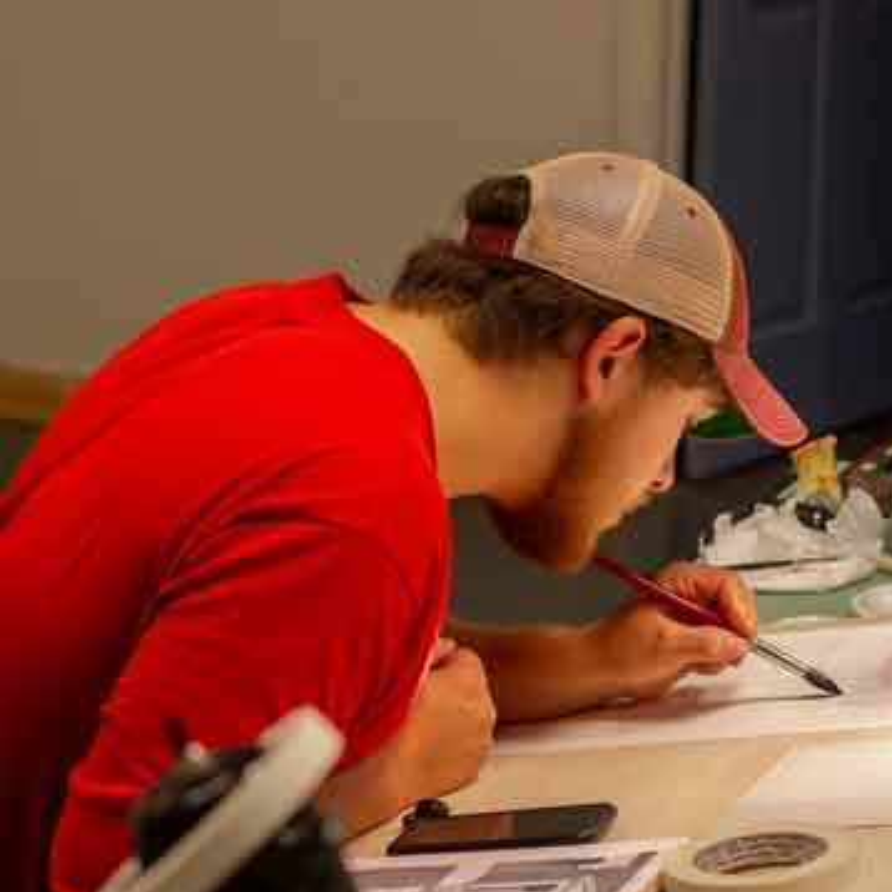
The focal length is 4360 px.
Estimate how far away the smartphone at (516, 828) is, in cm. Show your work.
Edges: (401, 828), (610, 828)
Physical size across the line of sight: about 14.0 cm
Apparent size = 610 - 401 = 209 px
Depth = focal length * physical size / apparent size = 4360 * 14.0 / 209 = 292.1 cm
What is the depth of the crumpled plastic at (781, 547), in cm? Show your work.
Edges: (699, 556), (884, 528)
Physical size across the line of sight: about 16.1 cm
Apparent size = sqrt((884 - 699)^2 + (556 - 528)^2) = 187 px
Depth = focal length * physical size / apparent size = 4360 * 16.1 / 187 = 375.4 cm
